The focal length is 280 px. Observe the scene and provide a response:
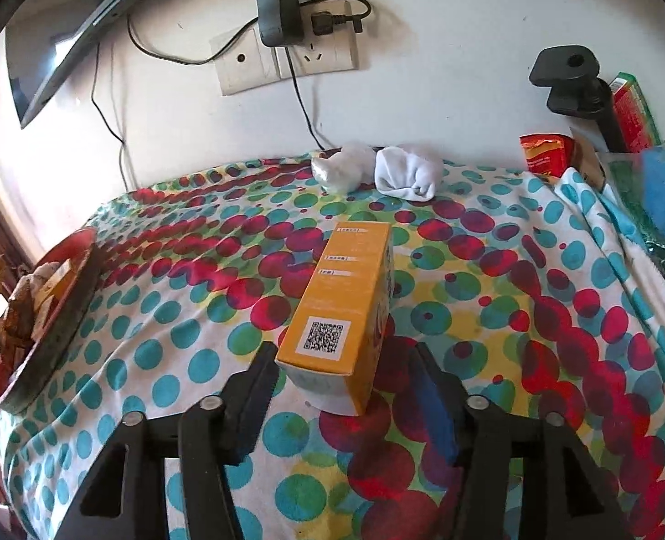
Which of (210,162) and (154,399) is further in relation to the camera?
(210,162)

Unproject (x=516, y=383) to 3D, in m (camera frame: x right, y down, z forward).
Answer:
(0.090, 0.056, 0.109)

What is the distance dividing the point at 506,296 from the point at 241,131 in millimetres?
350

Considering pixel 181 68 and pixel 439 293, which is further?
pixel 181 68

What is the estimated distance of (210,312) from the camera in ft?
0.614

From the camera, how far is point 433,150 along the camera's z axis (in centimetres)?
29.0

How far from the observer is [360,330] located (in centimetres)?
9.8

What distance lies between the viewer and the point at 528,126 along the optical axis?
229mm

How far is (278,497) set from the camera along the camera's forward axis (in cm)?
9.6

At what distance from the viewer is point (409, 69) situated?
0.231m

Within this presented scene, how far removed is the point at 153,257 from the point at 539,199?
15.53 inches

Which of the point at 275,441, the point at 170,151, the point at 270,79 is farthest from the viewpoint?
the point at 170,151

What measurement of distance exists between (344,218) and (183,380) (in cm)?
17.9

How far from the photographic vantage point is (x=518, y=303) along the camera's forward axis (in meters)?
0.138

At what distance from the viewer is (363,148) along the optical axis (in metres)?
0.262

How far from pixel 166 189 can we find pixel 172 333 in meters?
0.305

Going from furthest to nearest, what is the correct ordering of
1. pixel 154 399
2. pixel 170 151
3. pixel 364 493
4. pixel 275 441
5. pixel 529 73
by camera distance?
pixel 170 151, pixel 529 73, pixel 154 399, pixel 275 441, pixel 364 493

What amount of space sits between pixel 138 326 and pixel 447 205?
28.2cm

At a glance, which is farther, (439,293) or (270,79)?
(270,79)

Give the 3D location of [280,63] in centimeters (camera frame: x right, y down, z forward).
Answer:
(-6.0, -22.9, 24.5)

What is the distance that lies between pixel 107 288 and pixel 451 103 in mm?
429

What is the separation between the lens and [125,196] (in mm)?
397

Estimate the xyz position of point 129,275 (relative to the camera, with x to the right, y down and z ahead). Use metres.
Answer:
(-0.219, 0.005, 0.244)
